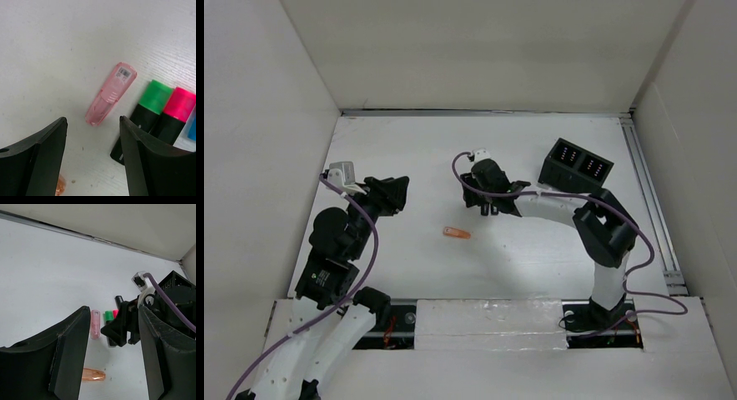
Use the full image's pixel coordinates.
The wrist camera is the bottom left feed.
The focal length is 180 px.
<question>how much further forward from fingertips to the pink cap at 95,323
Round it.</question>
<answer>The pink cap at 95,323: 7 in.</answer>
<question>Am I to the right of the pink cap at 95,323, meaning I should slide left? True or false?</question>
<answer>true</answer>
